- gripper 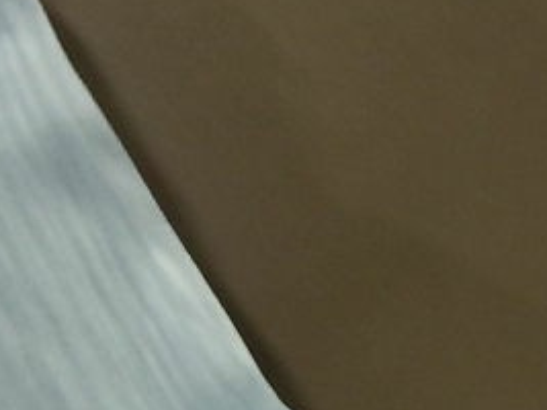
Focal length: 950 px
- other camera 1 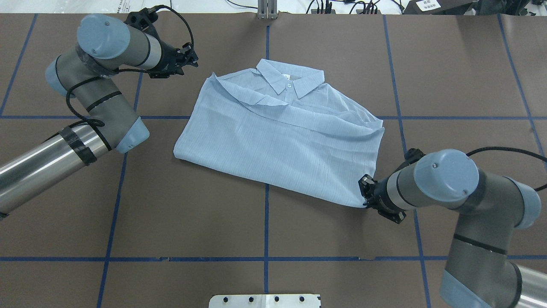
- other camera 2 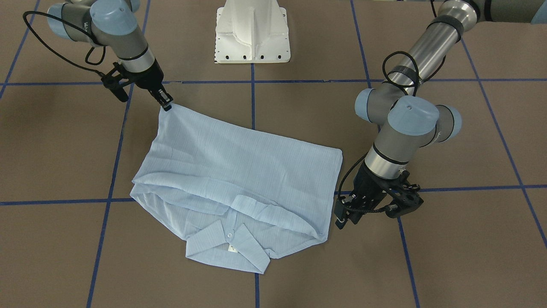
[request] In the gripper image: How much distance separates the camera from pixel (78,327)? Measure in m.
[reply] 0.199 meters
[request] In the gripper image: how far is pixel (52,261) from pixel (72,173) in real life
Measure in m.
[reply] 0.019 meters
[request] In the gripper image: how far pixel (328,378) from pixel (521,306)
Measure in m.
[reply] 0.042 meters
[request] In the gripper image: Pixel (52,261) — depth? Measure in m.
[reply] 0.199 meters
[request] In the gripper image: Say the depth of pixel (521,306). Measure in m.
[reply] 0.195 meters
